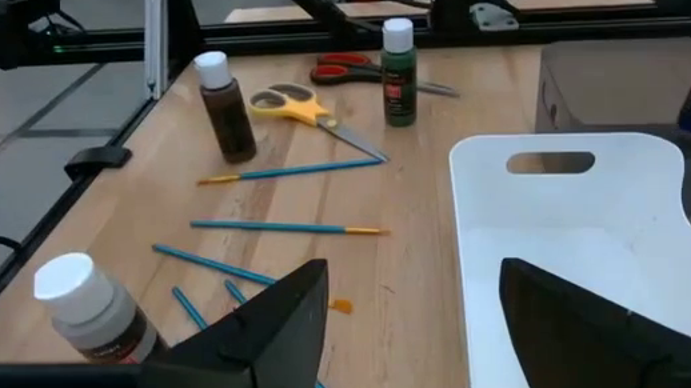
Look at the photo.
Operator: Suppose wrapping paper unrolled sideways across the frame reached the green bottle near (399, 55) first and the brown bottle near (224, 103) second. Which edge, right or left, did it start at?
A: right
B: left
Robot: A
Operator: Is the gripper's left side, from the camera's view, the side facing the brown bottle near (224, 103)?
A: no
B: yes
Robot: B
